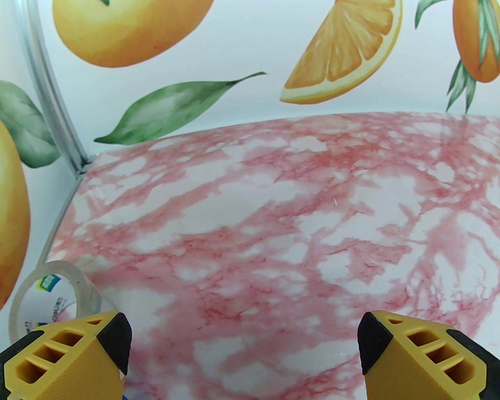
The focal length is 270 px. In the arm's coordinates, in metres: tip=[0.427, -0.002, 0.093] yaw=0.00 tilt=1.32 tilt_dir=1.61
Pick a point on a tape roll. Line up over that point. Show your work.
Tape roll: pixel (56, 292)
Spot straight below the gripper: (251, 366)
Error right in the picture ≈ -0.165 m
Error up in the picture ≈ 0.043 m
Picture right, in the arm's axes = (cos(yaw), sin(yaw)) = (cos(0.00), sin(0.00)) = (1.000, 0.000)
Picture up, in the arm's axes = (-sin(yaw), cos(yaw)) = (0.000, 1.000)
Move = error right * picture right + error up * picture up = -0.165 * (1.000, 0.000) + 0.043 * (0.000, 1.000) = (-0.165, 0.043) m
Goal = tip + move = (0.427, -0.002) + (-0.165, 0.043) = (0.262, 0.041) m
Length of the move = sqrt((-0.165)^2 + 0.043^2) = 0.171 m
Lined up already (within 0.02 m)? 0.171 >= 0.02, so no
